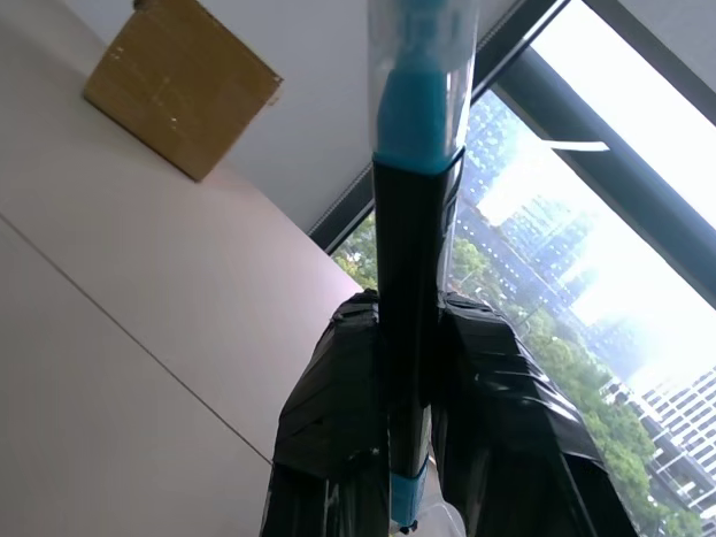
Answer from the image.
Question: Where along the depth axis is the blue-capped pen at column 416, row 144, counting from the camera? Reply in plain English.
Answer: 5.9 centimeters or so.

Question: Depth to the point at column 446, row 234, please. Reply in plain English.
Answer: Looks like 6.8 centimeters.

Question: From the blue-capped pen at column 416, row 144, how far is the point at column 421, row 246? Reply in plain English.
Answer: Approximately 1.5 centimeters.

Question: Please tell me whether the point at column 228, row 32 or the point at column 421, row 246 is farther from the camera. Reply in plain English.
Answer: The point at column 228, row 32 is the farther one.

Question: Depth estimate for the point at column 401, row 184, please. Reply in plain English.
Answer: I'd say 6.2 centimeters.

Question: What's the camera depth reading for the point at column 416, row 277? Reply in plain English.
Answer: That's 6.9 centimeters.

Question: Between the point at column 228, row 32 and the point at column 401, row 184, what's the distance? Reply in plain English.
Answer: ~49.8 centimeters

